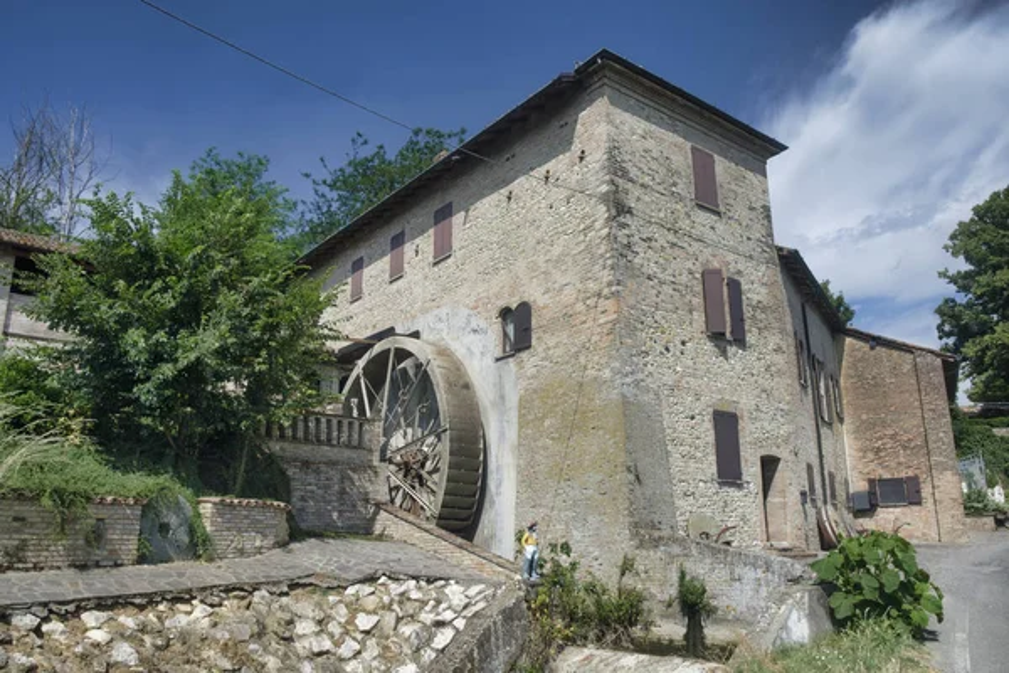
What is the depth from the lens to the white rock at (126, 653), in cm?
660.2
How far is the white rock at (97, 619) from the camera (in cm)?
686.7
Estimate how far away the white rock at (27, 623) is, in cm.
644.1
